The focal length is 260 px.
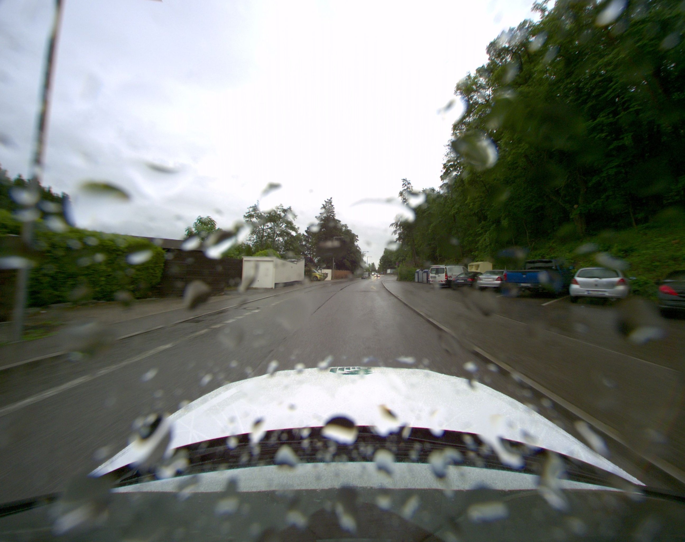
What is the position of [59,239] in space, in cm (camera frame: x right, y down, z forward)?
(-905, -94, 805)

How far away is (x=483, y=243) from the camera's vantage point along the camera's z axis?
26.2m

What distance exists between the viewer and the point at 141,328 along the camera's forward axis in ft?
21.8

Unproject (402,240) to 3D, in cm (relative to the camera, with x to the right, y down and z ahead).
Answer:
(915, -467, 4220)

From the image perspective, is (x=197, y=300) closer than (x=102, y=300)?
No

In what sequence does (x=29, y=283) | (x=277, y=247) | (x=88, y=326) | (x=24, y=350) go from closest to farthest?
(x=24, y=350)
(x=29, y=283)
(x=88, y=326)
(x=277, y=247)

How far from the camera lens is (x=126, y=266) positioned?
35.3 ft

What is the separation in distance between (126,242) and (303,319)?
8842mm

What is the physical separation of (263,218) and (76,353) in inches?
1865

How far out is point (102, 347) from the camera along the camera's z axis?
5173 millimetres

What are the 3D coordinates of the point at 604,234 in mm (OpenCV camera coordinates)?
(20594, -2768, 20495)

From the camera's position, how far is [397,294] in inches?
606

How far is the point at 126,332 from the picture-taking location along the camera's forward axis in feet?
20.2

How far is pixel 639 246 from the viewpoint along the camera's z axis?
1509 centimetres

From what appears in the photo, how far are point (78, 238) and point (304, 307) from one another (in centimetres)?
814

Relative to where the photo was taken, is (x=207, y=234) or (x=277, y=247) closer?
(x=207, y=234)

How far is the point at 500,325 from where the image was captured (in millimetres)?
6533

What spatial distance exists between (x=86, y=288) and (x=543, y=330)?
1435cm

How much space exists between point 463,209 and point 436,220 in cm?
568

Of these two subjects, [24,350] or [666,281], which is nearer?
[24,350]

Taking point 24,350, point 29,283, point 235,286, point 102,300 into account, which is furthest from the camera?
point 235,286

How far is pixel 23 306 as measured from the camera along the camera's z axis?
5167 millimetres

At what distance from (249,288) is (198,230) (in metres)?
18.3
